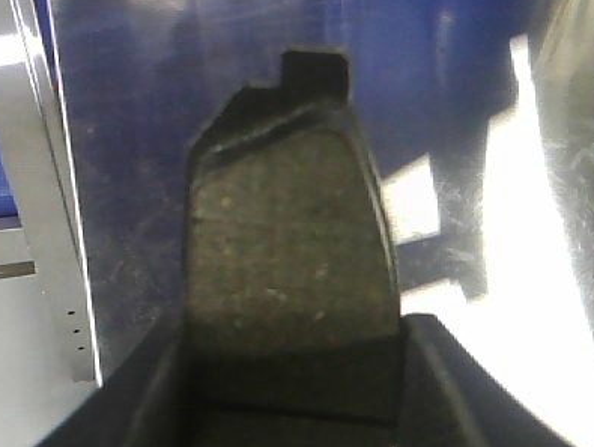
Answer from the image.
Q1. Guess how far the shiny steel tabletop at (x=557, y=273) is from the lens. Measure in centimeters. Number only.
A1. 41.1

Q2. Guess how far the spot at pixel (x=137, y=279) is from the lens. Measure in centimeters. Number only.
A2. 38.0

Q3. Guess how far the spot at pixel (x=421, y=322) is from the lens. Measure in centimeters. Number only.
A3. 11.2

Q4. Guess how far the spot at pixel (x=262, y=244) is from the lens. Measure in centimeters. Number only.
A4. 10.7

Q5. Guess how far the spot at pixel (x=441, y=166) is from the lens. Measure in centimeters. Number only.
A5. 45.2

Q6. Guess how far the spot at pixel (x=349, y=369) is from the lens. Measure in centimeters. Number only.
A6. 11.2

